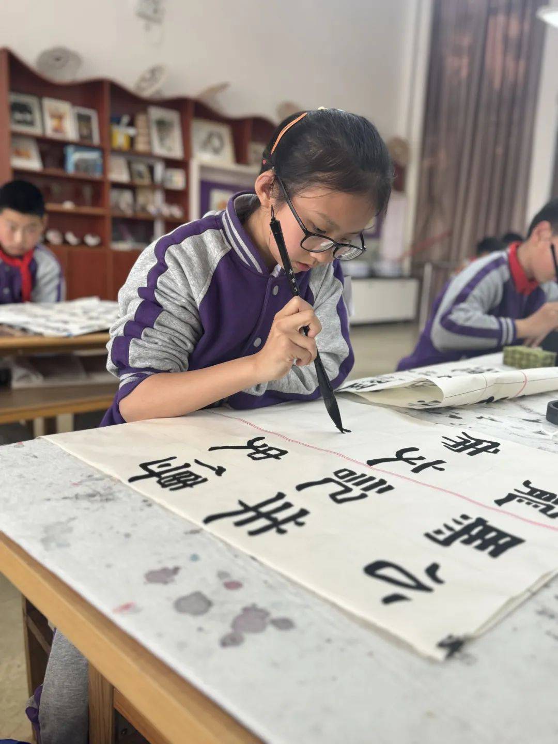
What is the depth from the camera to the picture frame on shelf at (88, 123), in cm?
447.3
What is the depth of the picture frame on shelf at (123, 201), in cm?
475.0
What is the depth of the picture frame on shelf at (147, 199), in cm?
488.7
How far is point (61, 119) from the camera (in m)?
4.320
